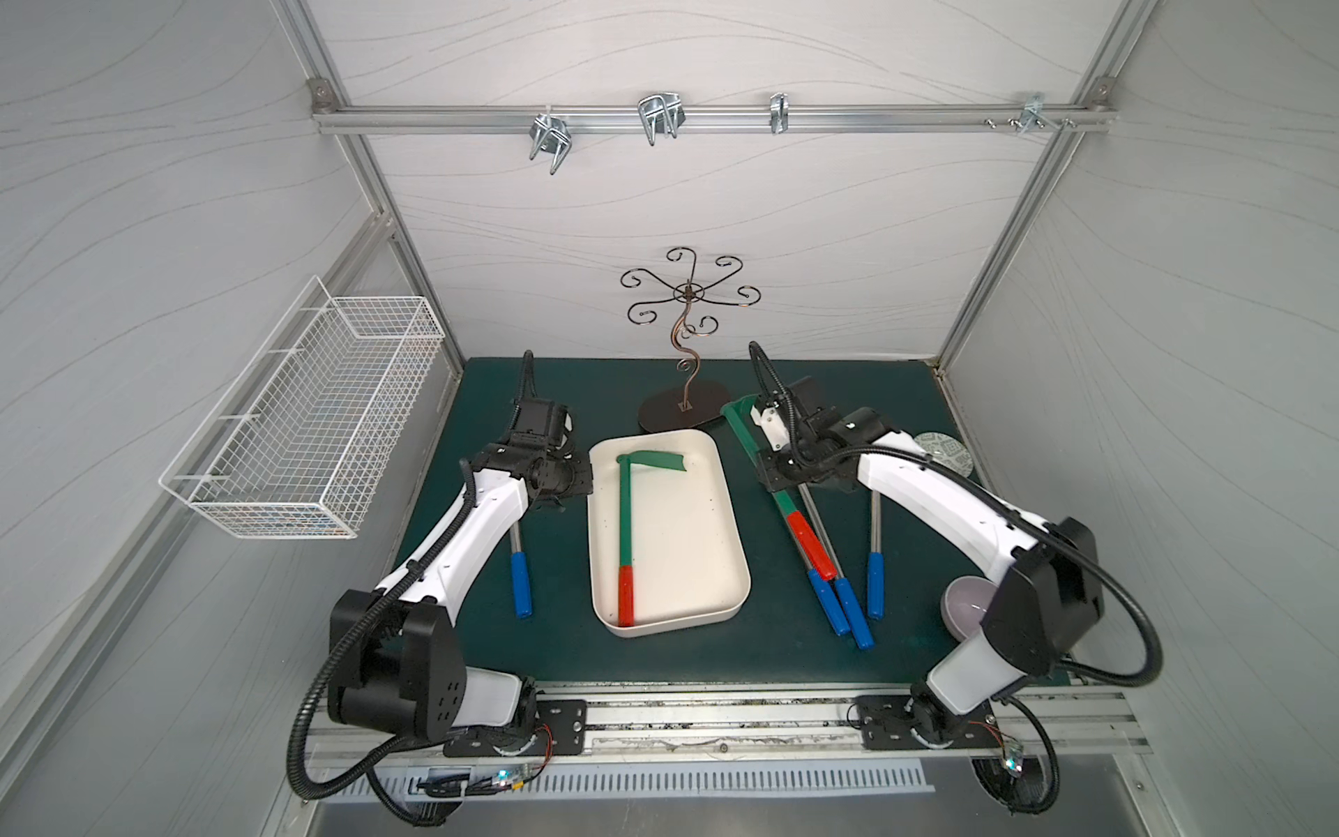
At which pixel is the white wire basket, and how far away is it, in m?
(348, 374), 0.777 m
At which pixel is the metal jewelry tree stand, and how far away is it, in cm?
(687, 291), 90.9 cm
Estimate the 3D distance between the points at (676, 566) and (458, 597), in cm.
49.3
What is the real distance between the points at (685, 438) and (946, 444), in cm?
53.3
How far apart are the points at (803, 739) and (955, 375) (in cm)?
92.2
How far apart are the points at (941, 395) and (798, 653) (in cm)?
70.2
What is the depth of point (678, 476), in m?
1.03
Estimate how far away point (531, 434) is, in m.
0.67
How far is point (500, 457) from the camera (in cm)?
60.6
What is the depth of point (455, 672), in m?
0.45
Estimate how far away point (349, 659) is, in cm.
42.1
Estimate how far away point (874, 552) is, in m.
0.91
